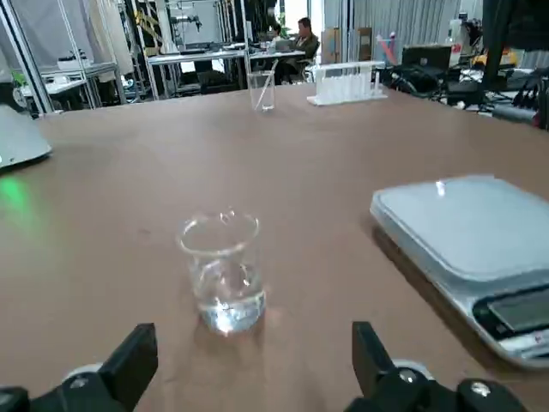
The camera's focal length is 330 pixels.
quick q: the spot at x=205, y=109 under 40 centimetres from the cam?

Nope.

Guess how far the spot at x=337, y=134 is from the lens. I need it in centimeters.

67.6 centimetres.

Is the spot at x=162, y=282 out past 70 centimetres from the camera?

Nope.

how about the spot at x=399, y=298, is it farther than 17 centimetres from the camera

Yep.

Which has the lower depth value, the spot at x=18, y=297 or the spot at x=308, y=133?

The spot at x=18, y=297.

